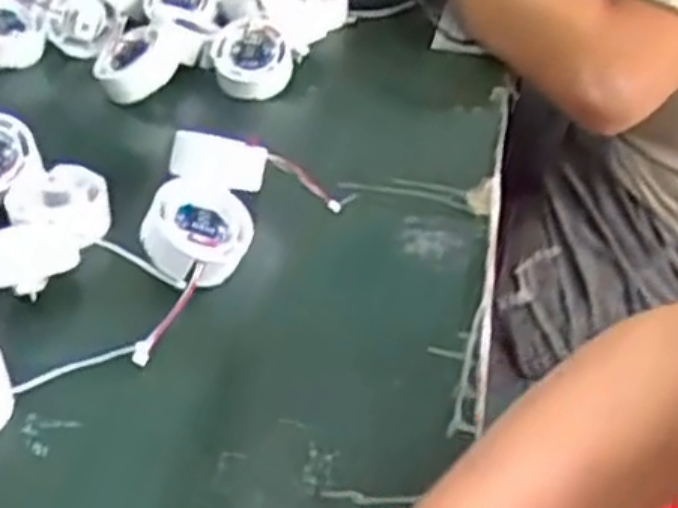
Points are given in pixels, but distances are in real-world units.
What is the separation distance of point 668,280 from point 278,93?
0.42 metres

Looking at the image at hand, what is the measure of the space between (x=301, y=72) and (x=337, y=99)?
45 millimetres

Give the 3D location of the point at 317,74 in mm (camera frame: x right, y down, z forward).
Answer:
(-16, -132, 705)

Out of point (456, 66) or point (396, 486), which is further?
point (456, 66)

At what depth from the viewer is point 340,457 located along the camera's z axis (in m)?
0.40

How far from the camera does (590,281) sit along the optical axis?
89.4 cm

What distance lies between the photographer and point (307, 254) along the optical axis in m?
0.51

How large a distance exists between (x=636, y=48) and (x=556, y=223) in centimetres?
27.0

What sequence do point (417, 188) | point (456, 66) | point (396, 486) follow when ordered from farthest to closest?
point (456, 66)
point (417, 188)
point (396, 486)

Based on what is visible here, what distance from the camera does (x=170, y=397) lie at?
0.43 meters

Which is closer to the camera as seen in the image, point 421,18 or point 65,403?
point 65,403

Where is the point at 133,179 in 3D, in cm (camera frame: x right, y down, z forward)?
(-15.0, -5.4, 69.1)

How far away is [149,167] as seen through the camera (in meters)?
0.68

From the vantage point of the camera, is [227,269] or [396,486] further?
[227,269]

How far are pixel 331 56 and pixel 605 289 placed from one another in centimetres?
35.1

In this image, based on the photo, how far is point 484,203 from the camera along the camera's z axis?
0.56 m

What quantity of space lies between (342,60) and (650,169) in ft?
1.07

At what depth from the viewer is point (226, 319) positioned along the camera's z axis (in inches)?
18.56

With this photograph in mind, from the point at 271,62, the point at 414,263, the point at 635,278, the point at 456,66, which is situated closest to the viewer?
the point at 414,263

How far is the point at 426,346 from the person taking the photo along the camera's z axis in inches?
18.32

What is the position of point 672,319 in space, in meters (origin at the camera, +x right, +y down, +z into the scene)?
(0.133, 0.026, 0.381)

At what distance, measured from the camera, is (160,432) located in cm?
41.5

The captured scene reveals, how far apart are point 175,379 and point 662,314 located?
216 millimetres
